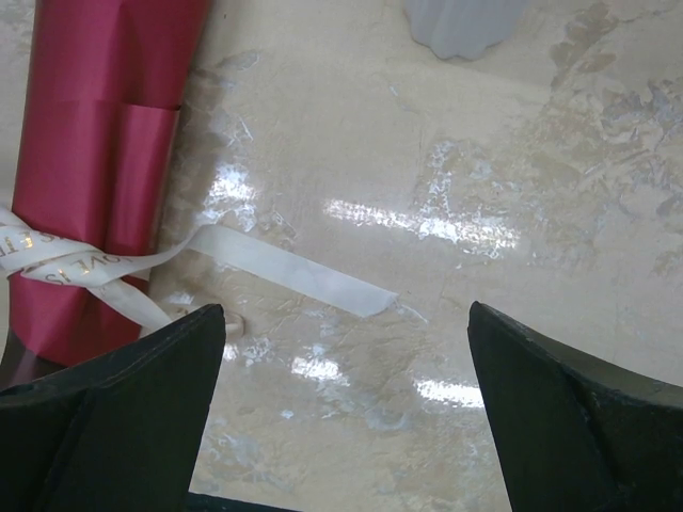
closer one? the spot at <552, 361> / the spot at <364, 472>
Answer in a sentence.
It's the spot at <552, 361>.
Find out if the spot at <62, 118> is farther than 320 mm from the camera
Answer yes or no.
no
what depth is the spot at <221, 463> at
Tell me briefly.
Looks like 314 mm.
